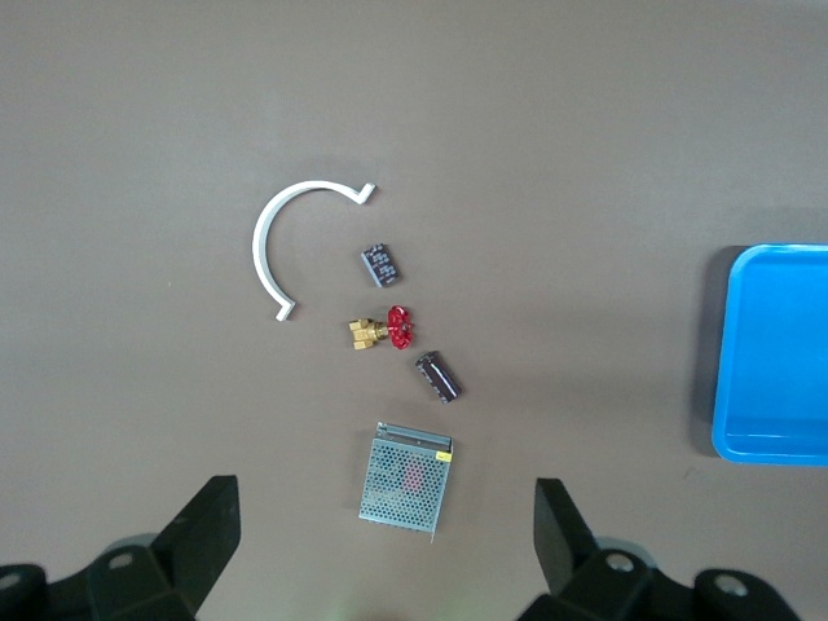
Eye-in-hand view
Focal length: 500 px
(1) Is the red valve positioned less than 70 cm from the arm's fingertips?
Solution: yes
